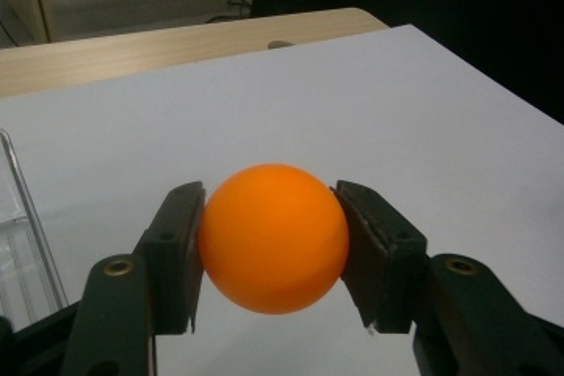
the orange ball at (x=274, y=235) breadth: 3.4 centimeters.
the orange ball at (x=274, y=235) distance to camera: 6.8 centimeters.
